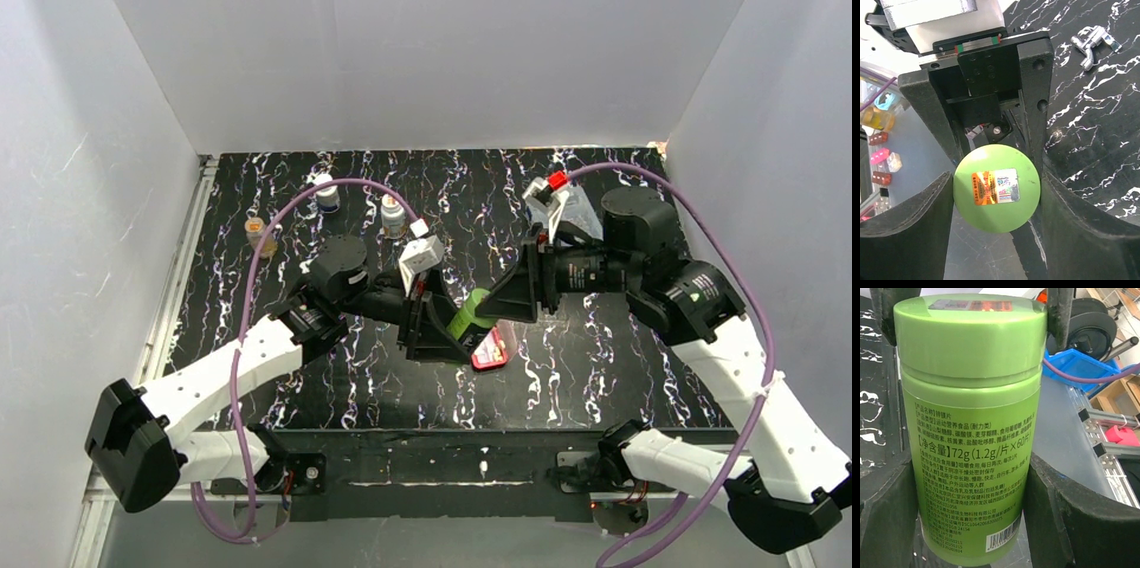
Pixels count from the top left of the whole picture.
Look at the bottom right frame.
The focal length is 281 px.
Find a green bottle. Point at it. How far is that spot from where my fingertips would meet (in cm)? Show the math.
Where the fingertips would meet: pixel (970, 450), depth ≈ 14.9 cm
Green bottle: pixel (967, 408), depth ≈ 8.3 cm
Forward = object depth − fingertip depth = 8.3 − 14.9 = -6.6 cm
Right of the fingertips ≈ 0.0 cm
Down from the fingertips ≈ -2.0 cm
Total distance = √(forward² + right² + down²) = √((-6.6)² + 0.0² + (-2.0)²) = 6.9 cm
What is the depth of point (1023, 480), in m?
0.112
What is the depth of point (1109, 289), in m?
2.328
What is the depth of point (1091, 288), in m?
2.457
